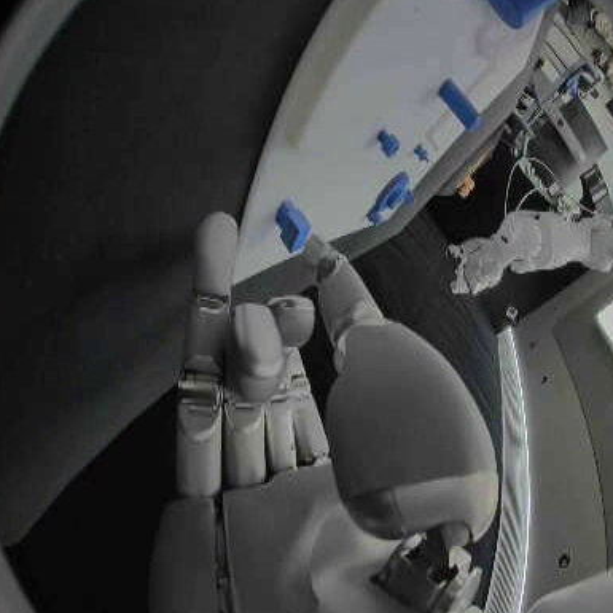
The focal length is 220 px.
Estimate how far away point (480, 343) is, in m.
1.98
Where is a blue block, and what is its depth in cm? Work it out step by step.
Pixel: (293, 226)
Edges: (280, 235), (303, 216)
Apparent size = √((303 − 280)² + (235 − 216)²) = 30 px
Actual size ≈ 2.1 cm
Distance = focal length × actual size ÷ apparent size = 220 × 2.1 ÷ 30 = 15.4 cm
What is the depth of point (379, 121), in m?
0.12
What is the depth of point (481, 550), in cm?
80.1
